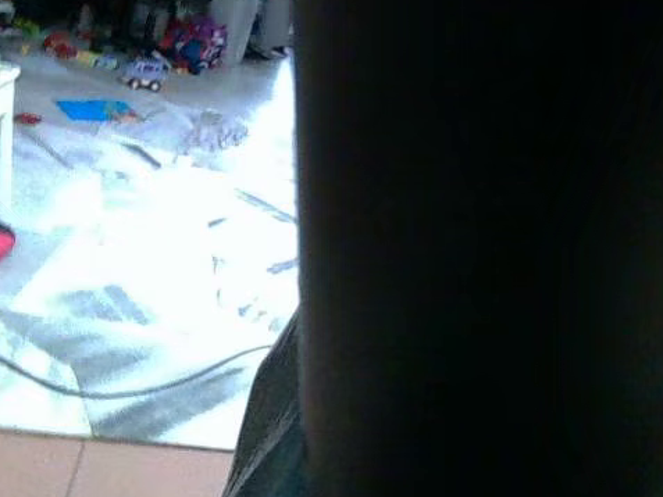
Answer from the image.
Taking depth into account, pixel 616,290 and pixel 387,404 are 3 centimeters apart.
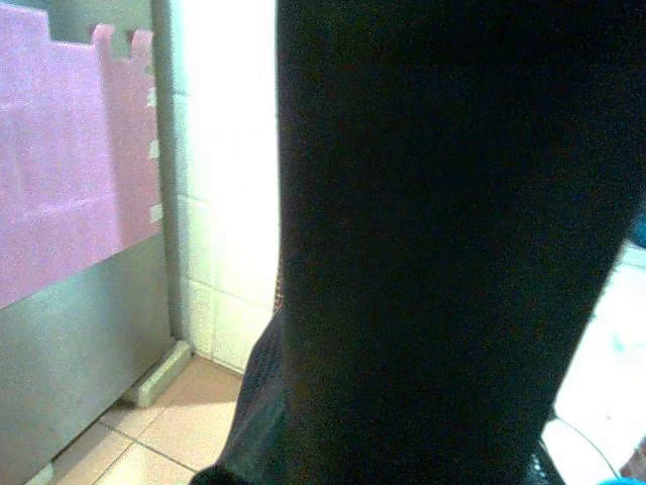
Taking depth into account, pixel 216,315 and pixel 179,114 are 51 centimeters apart.
